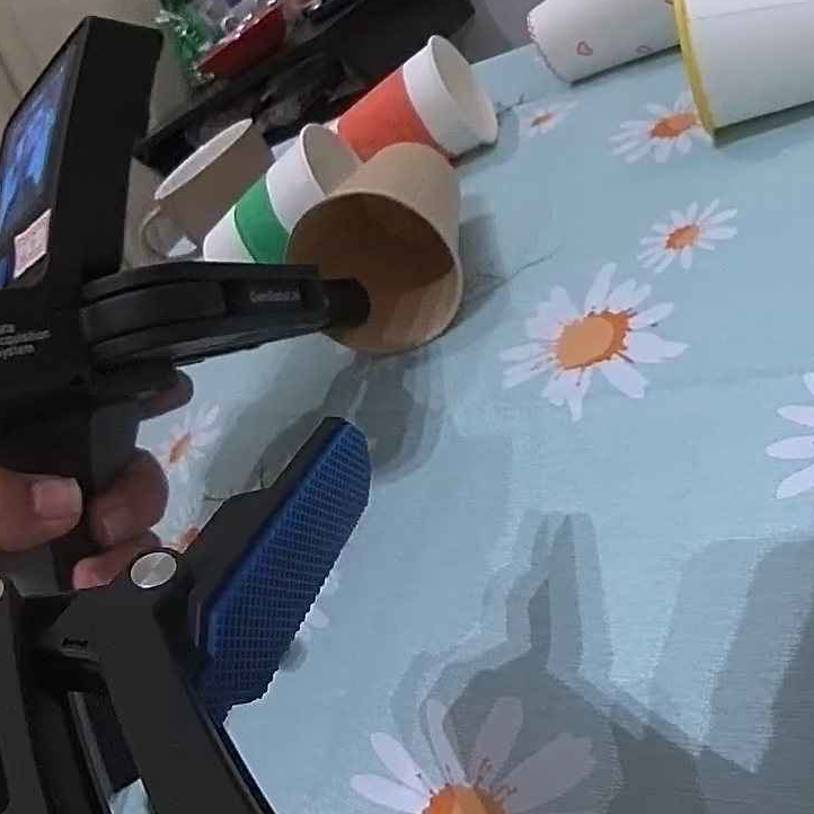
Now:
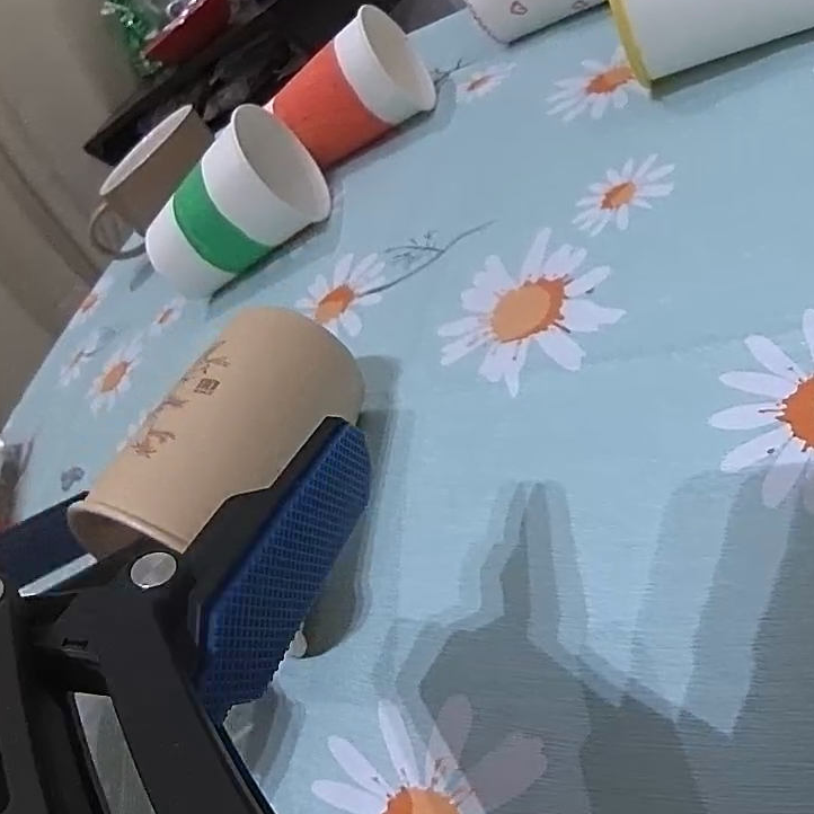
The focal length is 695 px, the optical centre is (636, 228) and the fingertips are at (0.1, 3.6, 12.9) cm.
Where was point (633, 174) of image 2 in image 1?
[696, 217]
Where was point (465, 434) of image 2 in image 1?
[524, 452]
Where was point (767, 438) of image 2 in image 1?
out of view
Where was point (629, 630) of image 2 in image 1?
[668, 639]
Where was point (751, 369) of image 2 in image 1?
[807, 403]
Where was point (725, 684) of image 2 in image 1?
[757, 690]
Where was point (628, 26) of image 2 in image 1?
[698, 75]
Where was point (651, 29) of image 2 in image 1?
[719, 79]
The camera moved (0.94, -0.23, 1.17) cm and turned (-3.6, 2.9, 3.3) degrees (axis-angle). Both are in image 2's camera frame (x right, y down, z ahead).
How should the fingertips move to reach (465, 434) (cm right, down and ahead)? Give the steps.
In image 1: (524, 452)
Lens distortion: too large to triangulate
Depth ≈ 18.9 cm
Right of the camera ≈ -4.9 cm
Down from the camera ≈ 5.9 cm
Offset = (right, down, depth) − fingertips = (-4.9, 5.9, 18.9) − (0.1, 3.6, 12.9) = (-5.0, 2.3, 6.0) cm
Between the fingers? no
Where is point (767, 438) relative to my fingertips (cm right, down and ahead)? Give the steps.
In image 1: out of view, so can't triangulate
Depth ≈ 15.1 cm
Right of the camera ≈ 3.0 cm
Down from the camera ≈ 4.8 cm
Offset = (right, down, depth) − fingertips = (3.0, 4.8, 15.1) − (0.1, 3.6, 12.9) = (2.9, 1.2, 2.2) cm
Between the fingers? no
